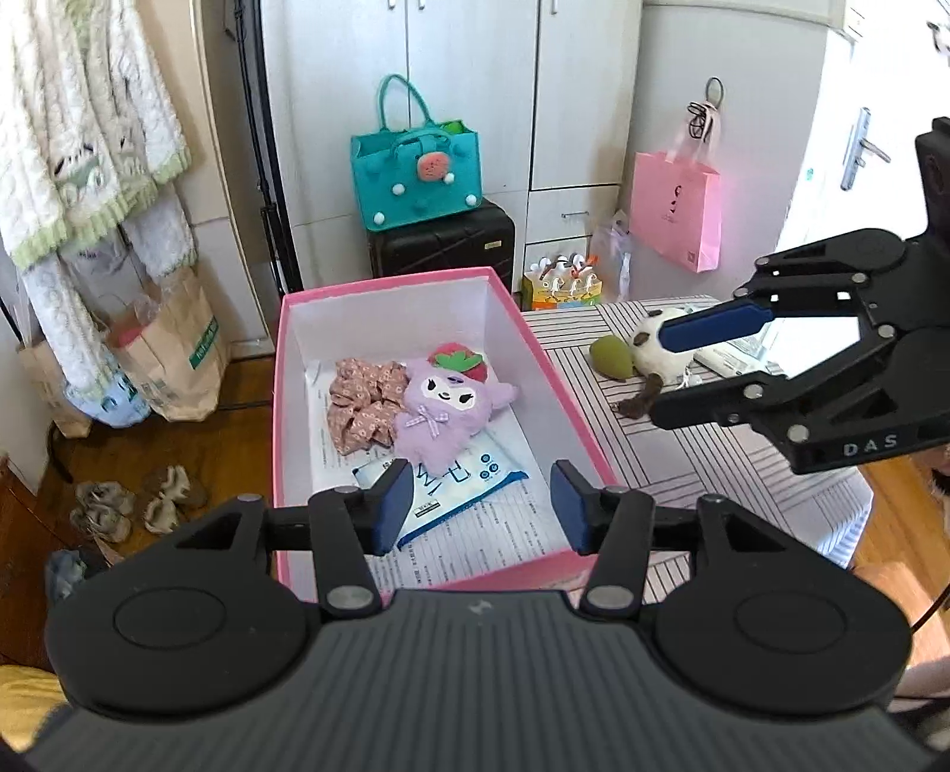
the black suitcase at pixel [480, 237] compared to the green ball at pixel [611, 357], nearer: the green ball
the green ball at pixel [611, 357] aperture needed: 4.5 cm
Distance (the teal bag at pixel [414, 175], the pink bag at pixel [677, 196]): 66.9 cm
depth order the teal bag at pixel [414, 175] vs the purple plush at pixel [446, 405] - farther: the teal bag
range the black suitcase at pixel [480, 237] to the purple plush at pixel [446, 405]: 76.3 cm
